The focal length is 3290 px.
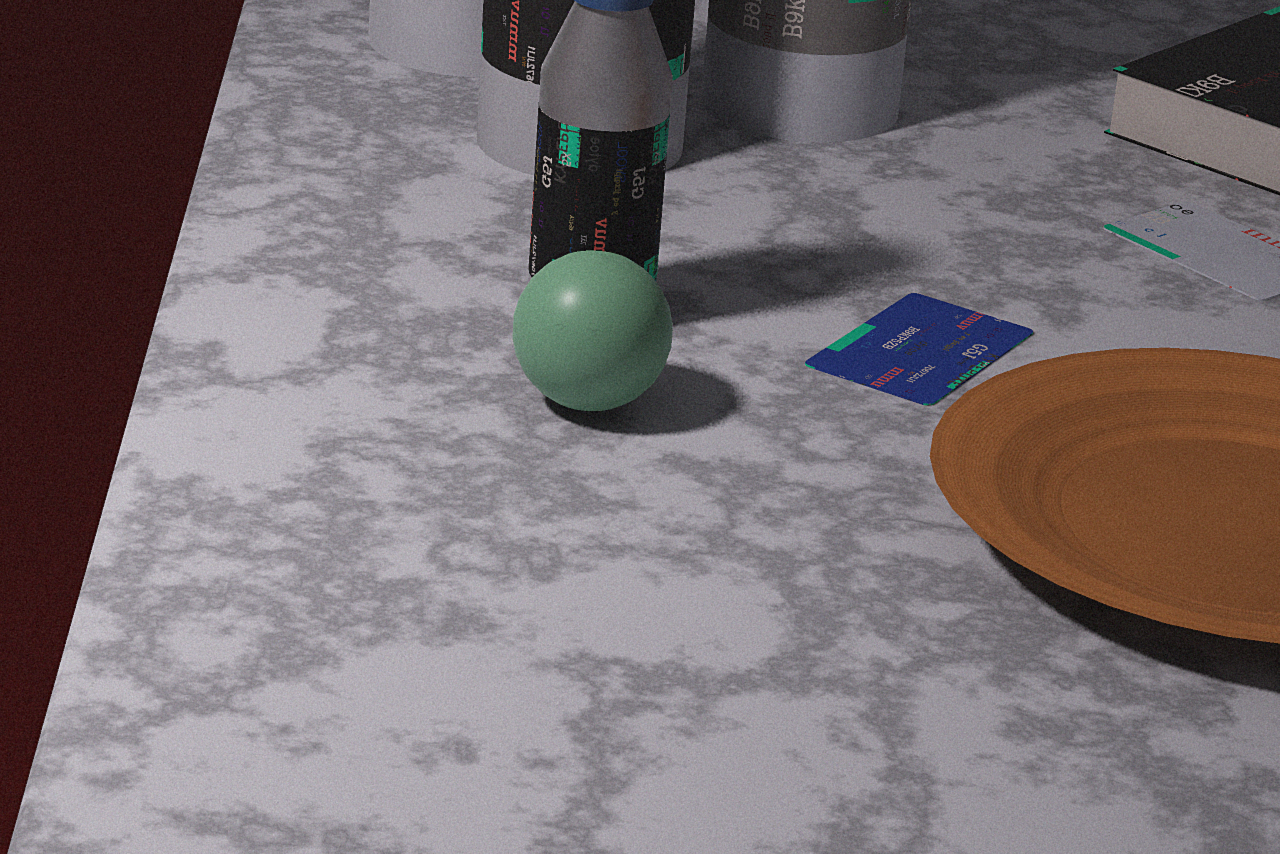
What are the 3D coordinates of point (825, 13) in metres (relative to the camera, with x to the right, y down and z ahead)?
(0.079, -0.175, 1.398)

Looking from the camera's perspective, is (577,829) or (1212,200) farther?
(1212,200)

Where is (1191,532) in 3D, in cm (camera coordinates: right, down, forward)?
(18.6, 3.6, 111.2)

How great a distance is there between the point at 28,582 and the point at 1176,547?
5.130ft

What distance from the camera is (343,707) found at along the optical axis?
981mm

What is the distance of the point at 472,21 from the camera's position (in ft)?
4.771

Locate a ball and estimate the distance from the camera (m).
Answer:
(592, 330), 1.137 m

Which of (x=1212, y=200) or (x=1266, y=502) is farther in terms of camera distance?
(x=1212, y=200)

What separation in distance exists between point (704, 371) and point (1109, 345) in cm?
16.2

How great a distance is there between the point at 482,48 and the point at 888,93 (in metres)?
0.184

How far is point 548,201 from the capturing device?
121.4 centimetres

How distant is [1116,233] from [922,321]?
134mm

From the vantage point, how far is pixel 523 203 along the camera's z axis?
134.0 centimetres

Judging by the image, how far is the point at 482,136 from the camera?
1.386 metres

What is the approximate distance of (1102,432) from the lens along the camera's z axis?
1.170 metres

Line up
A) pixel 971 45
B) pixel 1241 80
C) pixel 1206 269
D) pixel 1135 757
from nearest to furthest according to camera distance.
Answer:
pixel 1135 757 → pixel 1206 269 → pixel 1241 80 → pixel 971 45

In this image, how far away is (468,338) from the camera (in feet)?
4.001

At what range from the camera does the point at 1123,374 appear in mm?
1196
